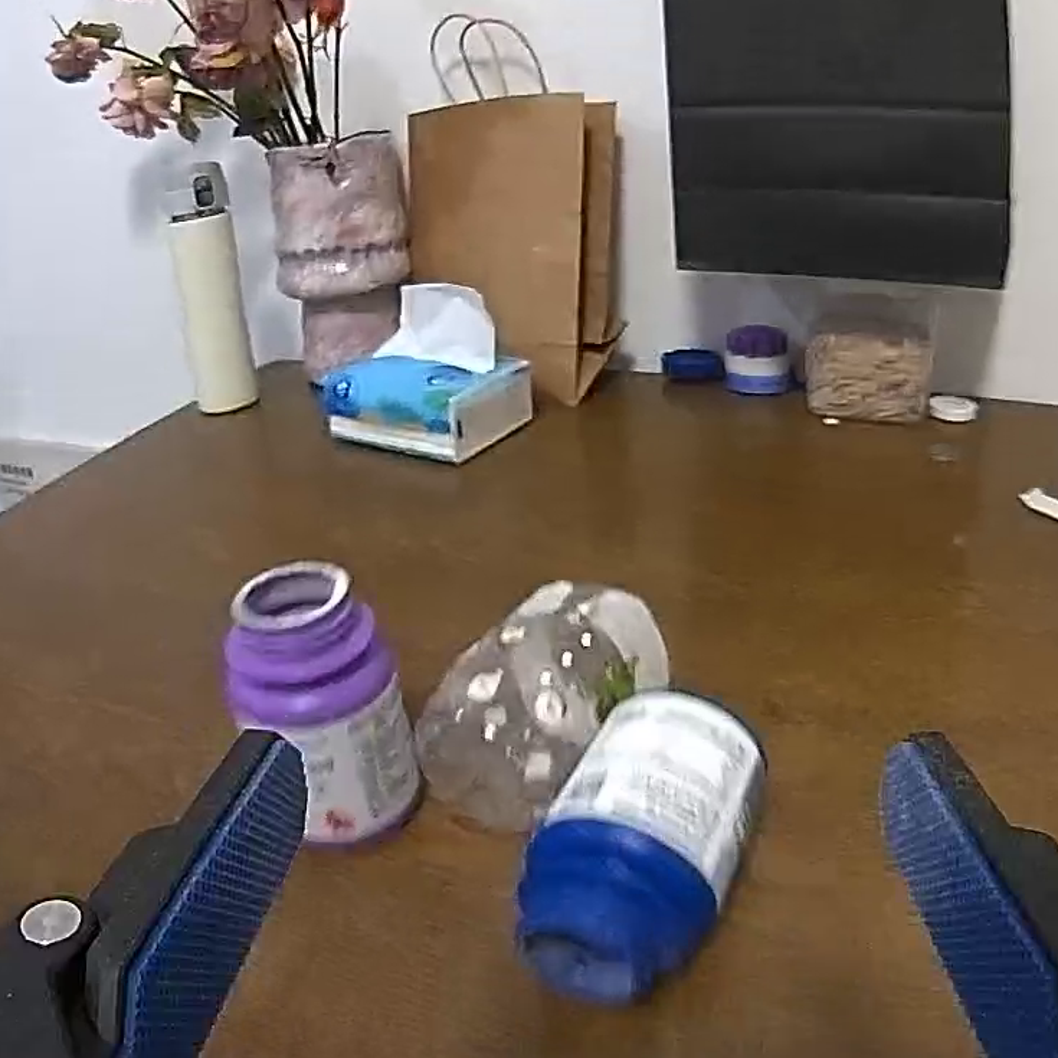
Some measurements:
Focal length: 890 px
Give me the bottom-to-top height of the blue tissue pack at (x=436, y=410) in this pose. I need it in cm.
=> 6.0 cm
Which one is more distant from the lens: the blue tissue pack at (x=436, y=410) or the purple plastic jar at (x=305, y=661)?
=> the blue tissue pack
